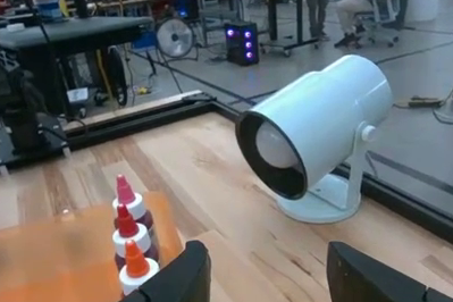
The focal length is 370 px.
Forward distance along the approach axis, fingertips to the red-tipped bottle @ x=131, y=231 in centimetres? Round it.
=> Estimated 16cm.
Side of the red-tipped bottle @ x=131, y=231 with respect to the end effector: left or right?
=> Left for the red-tipped bottle @ x=131, y=231.
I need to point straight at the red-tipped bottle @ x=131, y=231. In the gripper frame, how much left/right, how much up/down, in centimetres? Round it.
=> Move 9cm left and 7cm down.
